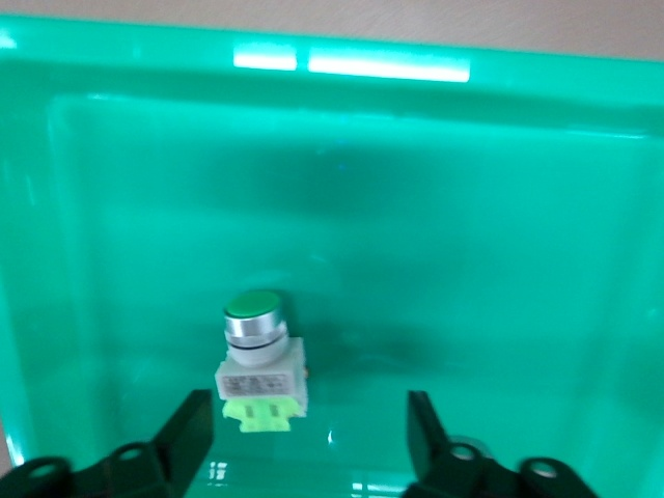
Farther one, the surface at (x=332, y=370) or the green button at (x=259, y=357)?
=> The surface at (x=332, y=370).
